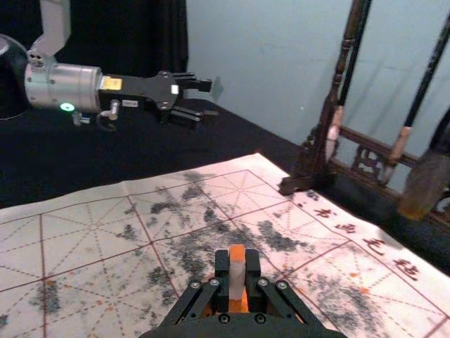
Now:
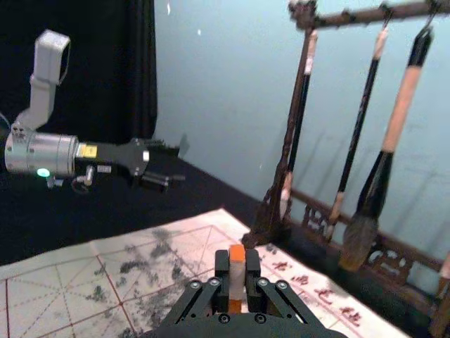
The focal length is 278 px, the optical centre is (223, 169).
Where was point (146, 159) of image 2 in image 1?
[175, 93]
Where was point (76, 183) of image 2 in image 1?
[101, 118]
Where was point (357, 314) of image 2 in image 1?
[414, 267]
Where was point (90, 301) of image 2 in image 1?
[121, 238]
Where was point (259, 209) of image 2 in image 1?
[301, 151]
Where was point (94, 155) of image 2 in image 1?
[119, 88]
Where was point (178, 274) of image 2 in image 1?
[210, 217]
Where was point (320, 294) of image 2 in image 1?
[369, 244]
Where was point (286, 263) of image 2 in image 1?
[330, 211]
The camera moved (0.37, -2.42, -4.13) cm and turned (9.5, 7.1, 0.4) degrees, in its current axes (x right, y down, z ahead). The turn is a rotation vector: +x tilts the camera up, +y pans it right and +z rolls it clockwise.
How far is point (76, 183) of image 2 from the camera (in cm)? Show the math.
In image 1: (101, 118)
Lens distortion: small
With the camera's turn undone = (101, 118) rotated by (-9.5, -7.1, -0.4) degrees = (60, 164)
Parallax in y = 164 - 183 = -19 px
Pixels from centre = 164 - 169 = -5 px
Depth = (focal length · move down - pixels from centre · move ahead) / parallax = (278 · (-2.42) - (-5) · (-4.13)) / (-19) = (-672.76 - 20.65) / (-19) = -693.41 / (-19) = 36.5 cm
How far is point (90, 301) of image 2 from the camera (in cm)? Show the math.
In image 1: (121, 238)
Lens distortion: small
With the camera's turn undone = (121, 238) rotated by (-9.5, -7.1, -0.4) degrees = (73, 296)
Parallax in x = 73 - 90 = -17 px
Pixels from centre = 73 - 223 = -150 px
Depth = (focal length · move right - pixels from centre · move ahead) / parallax = (278 · 0.37 - (-150) · (-4.13)) / (-17) = (102.86 - 619.5) / (-17) = -516.64 / (-17) = 30.4 cm
